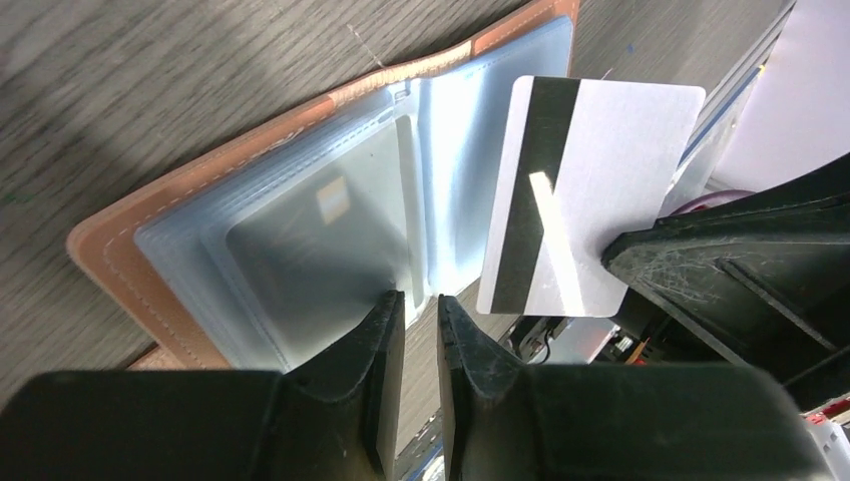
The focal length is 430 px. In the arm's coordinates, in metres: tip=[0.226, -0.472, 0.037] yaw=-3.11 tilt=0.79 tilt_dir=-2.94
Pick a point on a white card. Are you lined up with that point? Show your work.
White card: at (590, 201)
Spot straight below the gripper: (409, 288)
Gap right in the image ≈ 0.046 m
Gap up in the image ≈ 0.033 m
Image right, in the arm's axes = (cos(yaw), sin(yaw)) = (cos(-3.11), sin(-3.11)) = (-1.000, -0.032)
Image up, in the arm's axes = (-sin(yaw), cos(yaw)) = (0.032, -1.000)
Move = gap right × image right + gap up × image up = 0.046 × (-1.000, -0.032) + 0.033 × (0.032, -1.000) = (-0.045, -0.034) m
Goal = tip + move = (0.226, -0.472) + (-0.045, -0.034) = (0.181, -0.506) m
Length of the move = √((-0.045)² + (-0.034)²) = 0.056 m
Lined up (within 0.02 m)? 0.056 ≥ 0.02, so no
